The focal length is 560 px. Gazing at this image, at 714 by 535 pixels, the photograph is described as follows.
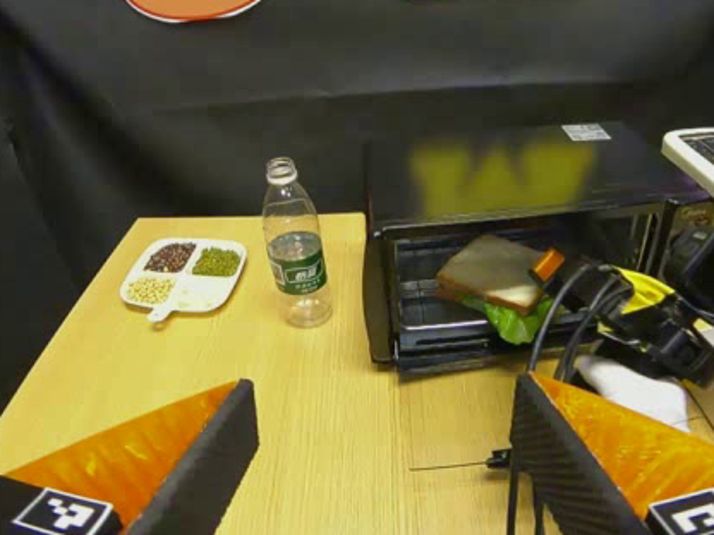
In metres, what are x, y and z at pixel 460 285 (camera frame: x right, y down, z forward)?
(0.101, 0.022, 0.531)

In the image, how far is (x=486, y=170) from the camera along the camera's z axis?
0.506 m

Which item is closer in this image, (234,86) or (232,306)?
(232,306)

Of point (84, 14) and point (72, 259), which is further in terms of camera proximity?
point (72, 259)

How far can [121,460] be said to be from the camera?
0.353 ft

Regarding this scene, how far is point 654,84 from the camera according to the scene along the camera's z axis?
75.1 cm

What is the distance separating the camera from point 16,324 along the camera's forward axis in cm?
85.3

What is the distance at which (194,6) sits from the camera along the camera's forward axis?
0.696 metres

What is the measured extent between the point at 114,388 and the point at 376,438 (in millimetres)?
280

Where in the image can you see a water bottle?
(296, 264)

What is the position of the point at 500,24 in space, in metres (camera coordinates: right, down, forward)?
(0.214, -0.404, 0.718)

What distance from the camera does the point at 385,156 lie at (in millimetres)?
560

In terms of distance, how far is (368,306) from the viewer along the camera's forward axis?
1.612 feet

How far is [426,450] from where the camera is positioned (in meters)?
0.462

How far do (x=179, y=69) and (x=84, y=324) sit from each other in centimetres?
44.7

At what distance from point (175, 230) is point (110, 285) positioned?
161 mm

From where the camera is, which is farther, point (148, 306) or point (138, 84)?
point (138, 84)

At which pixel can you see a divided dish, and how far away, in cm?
(182, 275), 68.0 cm

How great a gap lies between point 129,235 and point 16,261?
258mm
